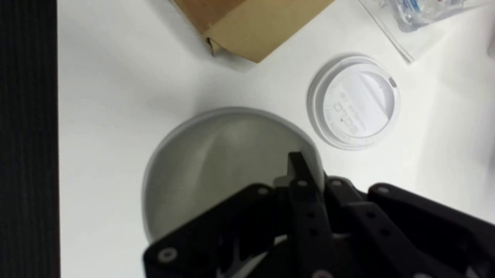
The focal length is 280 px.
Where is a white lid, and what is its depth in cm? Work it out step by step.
Position in the image: (355, 102)
Edges: (322, 139), (380, 65)
Size in pixels = sqrt((380 - 322)^2 + (139 - 65)^2) = 94 px
Actual size ≈ 8.6 cm
Distance from the camera = focal length * actual size / size in pixels = 280 * 8.6 / 94 = 25.6 cm
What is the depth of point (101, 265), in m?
0.28
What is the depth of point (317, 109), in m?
0.27
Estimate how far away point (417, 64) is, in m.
0.28
